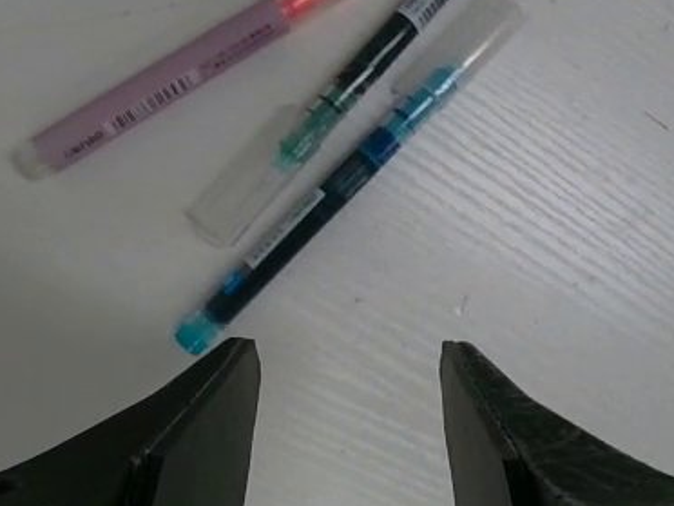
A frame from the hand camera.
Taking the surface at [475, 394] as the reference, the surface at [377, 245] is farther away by 11.0 cm.
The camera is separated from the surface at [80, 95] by 20.2 cm.
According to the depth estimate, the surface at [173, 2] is 20.4 cm from the camera.
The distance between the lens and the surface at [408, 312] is 21.9 cm.
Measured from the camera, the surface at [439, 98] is 21.2 cm away.
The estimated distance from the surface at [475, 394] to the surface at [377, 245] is 11.3 cm.
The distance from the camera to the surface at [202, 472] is 10.4 cm.
